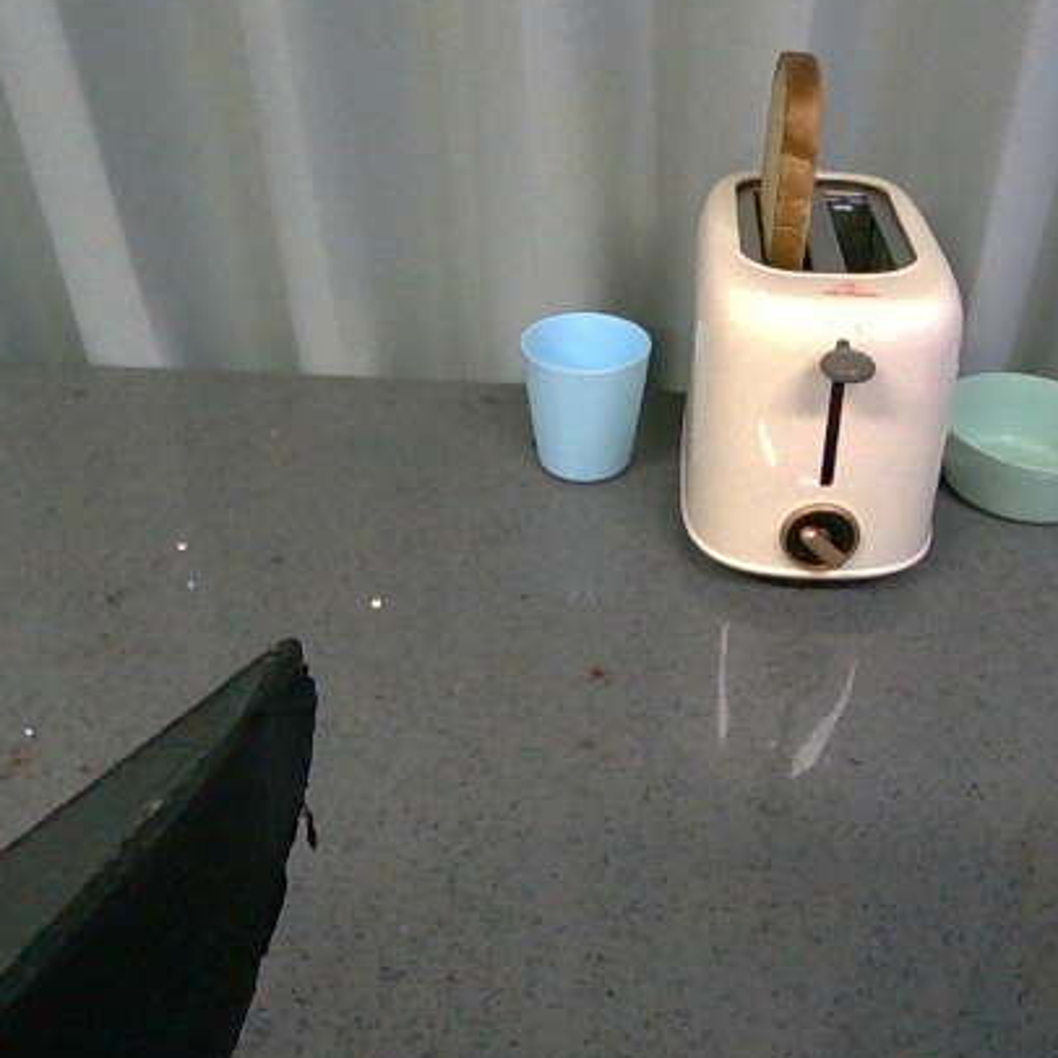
Estimate the camera's range to the toaster at (829,360).
Answer: 0.465 metres.
Give your best guess for how wide the toaster at (829,360) is.
Answer: 0.127 metres.
